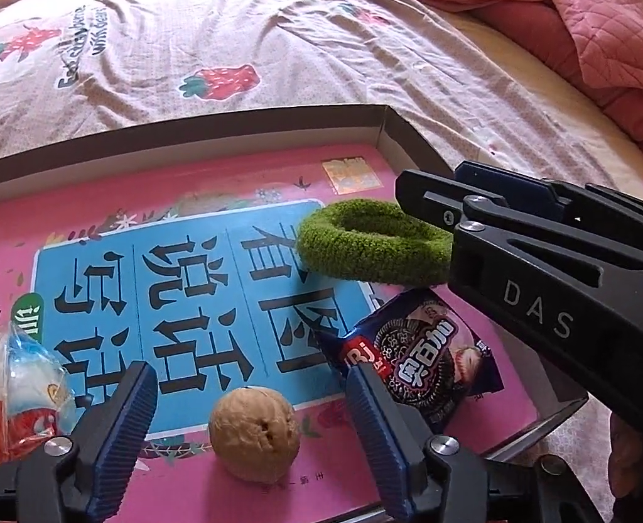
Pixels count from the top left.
how much further back is the tray near <163, 130> compared to the walnut near <255, 434>
[cm] Roughly is fine.

10

Give the depth of the spot at <147, 251> relative to the camera. [cm] Roughly is fine.

18

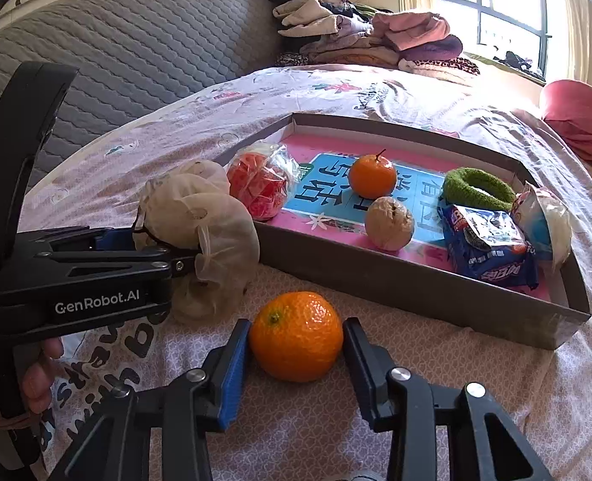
how much further back is the spot at <115, 164> compared to the blue snack pack near <488, 246>
[cm] Roughly is fine.

21

Give the depth of the tray near <407, 284> relative to the camera. [cm] Roughly is fine.

12

